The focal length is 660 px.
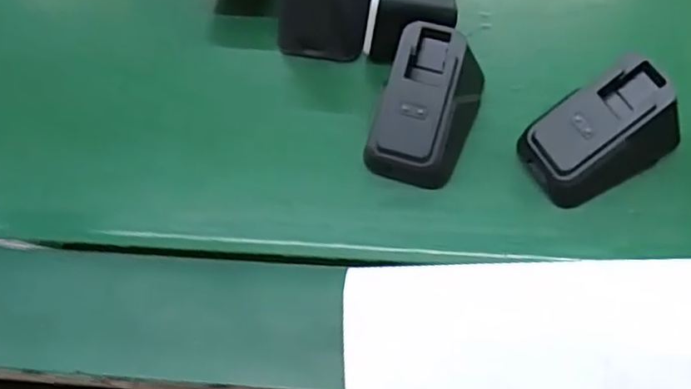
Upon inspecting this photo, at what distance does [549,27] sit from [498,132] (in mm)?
68

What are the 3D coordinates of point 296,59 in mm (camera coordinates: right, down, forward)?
(-24, -69, 339)

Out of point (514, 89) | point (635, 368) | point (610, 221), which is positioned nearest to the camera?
point (635, 368)

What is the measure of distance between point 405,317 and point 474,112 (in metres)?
0.119

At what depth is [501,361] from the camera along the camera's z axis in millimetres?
242

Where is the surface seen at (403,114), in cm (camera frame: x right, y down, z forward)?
(2.6, -3.5, 28.7)

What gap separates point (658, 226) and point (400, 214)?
115mm

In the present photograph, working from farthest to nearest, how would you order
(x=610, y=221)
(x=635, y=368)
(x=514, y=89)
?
(x=514, y=89)
(x=610, y=221)
(x=635, y=368)

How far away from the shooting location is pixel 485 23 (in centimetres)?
33.2

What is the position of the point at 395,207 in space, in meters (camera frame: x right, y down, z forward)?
(0.024, 0.006, 0.308)

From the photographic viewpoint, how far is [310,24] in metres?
0.325

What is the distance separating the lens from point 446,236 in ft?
0.971

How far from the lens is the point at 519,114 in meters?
0.310

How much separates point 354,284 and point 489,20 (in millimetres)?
167

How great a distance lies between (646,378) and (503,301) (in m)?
0.058

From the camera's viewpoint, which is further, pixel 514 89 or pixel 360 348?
pixel 514 89

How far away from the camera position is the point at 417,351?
0.245 meters

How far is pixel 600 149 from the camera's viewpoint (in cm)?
26.8

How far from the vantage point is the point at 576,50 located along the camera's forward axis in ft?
1.043

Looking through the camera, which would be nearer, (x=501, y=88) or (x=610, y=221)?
(x=610, y=221)

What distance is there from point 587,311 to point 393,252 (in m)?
0.091

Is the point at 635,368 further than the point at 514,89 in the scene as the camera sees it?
No

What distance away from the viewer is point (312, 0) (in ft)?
1.045
